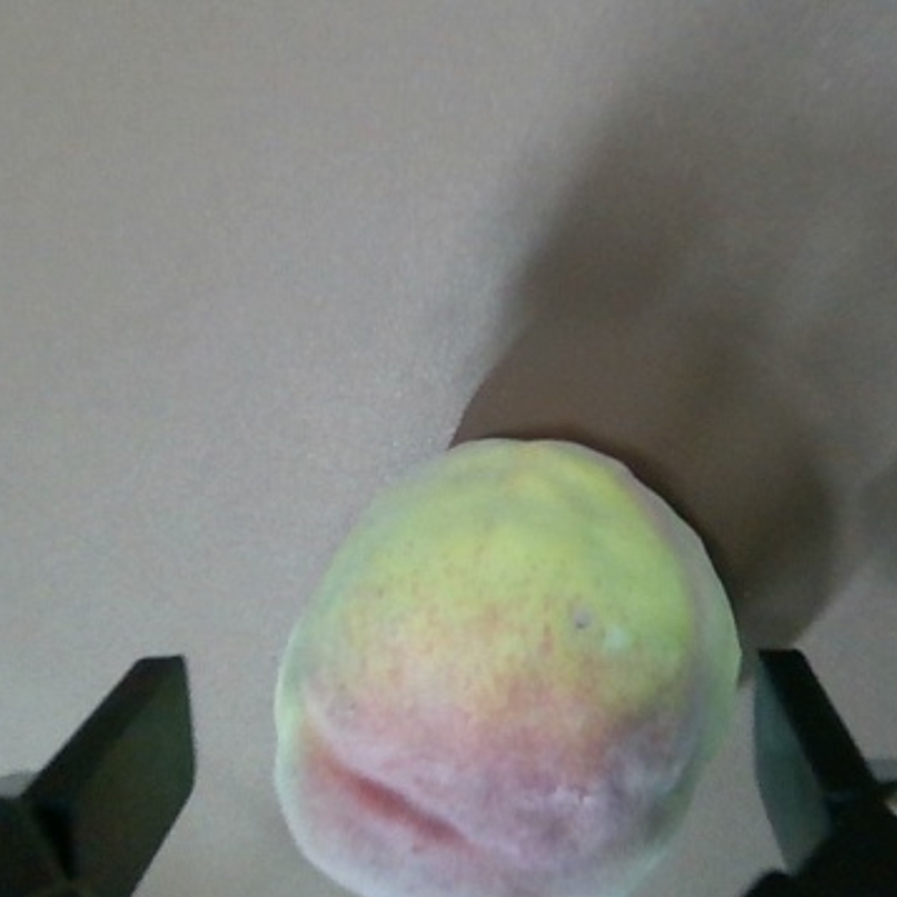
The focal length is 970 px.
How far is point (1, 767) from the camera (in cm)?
28.7
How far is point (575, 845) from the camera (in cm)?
13.0
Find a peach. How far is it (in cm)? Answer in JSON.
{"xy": [509, 675], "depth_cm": 12.9}
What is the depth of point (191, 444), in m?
0.213
